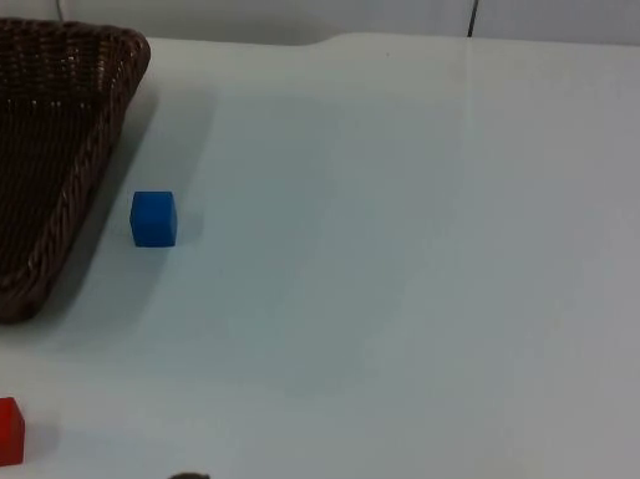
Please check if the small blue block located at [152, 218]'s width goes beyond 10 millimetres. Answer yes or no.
Yes.
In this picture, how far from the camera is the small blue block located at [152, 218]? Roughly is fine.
527 millimetres.
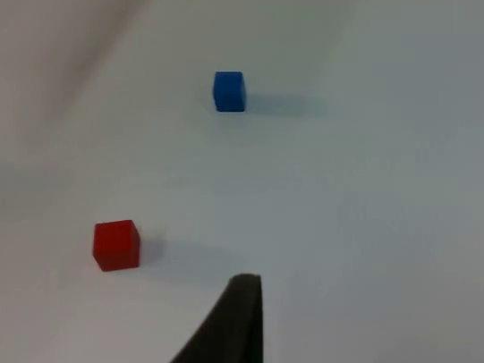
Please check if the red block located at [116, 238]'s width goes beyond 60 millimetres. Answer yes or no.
No.
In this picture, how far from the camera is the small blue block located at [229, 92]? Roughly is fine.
531 millimetres.
